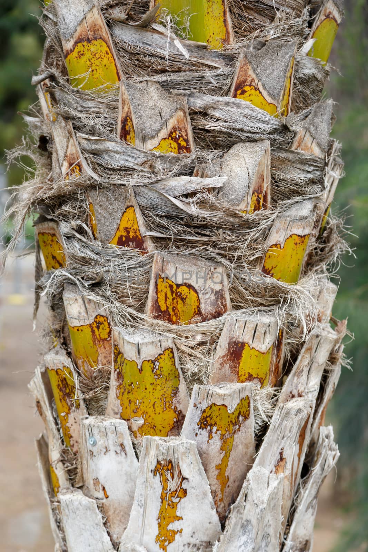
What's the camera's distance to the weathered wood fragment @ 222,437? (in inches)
32.4 inches
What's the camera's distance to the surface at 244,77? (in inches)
34.5 inches
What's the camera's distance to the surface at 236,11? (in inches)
36.1 inches
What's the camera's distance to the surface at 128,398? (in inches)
32.9 inches
